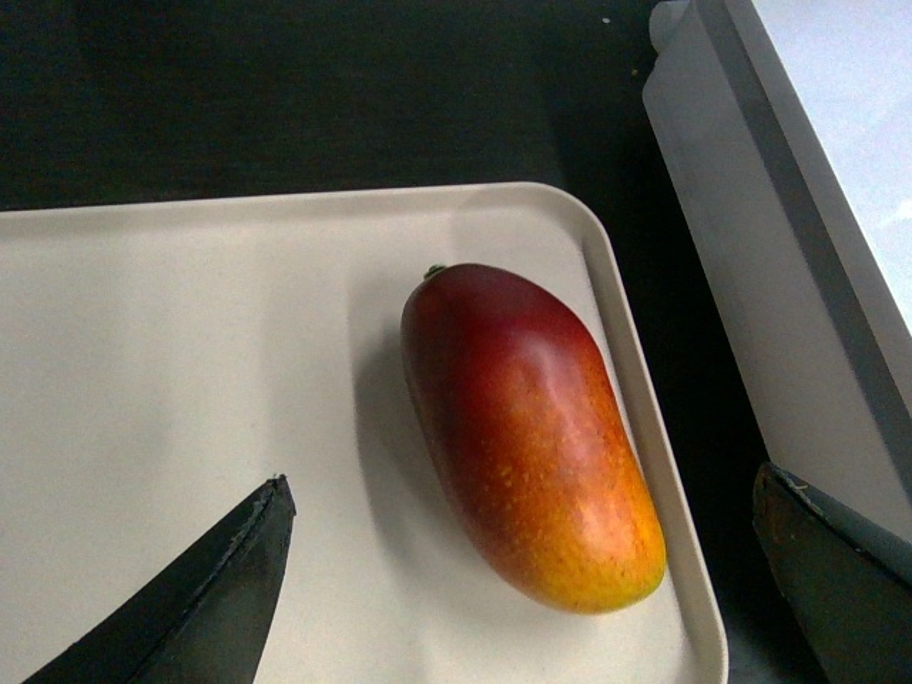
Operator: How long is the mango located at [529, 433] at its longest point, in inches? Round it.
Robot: 4 inches.
